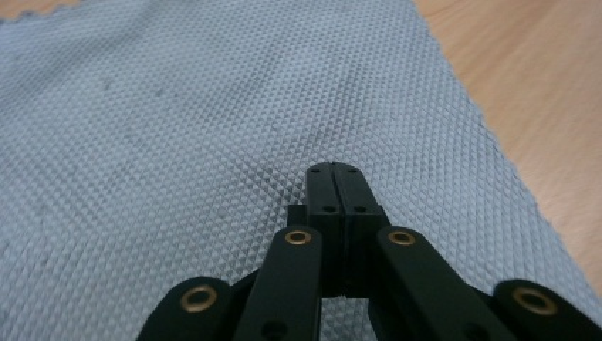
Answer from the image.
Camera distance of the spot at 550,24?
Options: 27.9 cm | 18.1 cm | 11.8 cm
18.1 cm
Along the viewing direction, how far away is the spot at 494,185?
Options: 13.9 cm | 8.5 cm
13.9 cm
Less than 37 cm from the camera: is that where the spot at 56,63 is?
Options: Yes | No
Yes
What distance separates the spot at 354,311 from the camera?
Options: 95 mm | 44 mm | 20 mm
95 mm
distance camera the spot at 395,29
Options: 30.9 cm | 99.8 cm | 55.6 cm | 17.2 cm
17.2 cm
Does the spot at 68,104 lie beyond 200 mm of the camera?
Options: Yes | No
No
